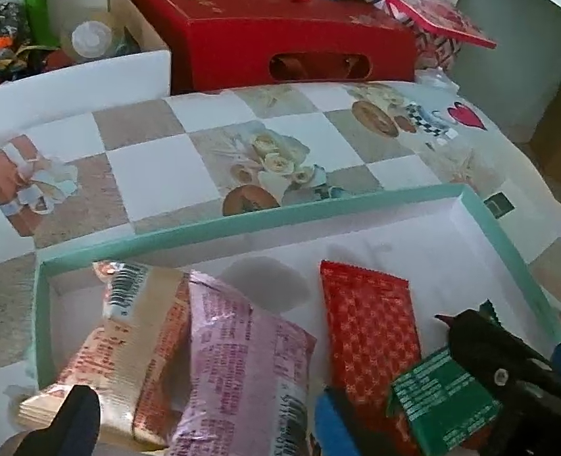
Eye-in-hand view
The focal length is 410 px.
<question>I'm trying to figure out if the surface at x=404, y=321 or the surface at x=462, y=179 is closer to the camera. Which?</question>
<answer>the surface at x=404, y=321</answer>
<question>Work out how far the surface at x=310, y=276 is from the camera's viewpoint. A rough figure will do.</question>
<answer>approximately 9 inches</answer>
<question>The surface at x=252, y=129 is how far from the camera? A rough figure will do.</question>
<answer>approximately 12 inches</answer>
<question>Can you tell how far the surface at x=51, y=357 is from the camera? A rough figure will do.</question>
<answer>approximately 6 inches</answer>
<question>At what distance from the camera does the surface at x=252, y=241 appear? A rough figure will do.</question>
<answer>approximately 9 inches</answer>
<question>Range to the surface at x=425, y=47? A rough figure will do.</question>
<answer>approximately 24 inches</answer>
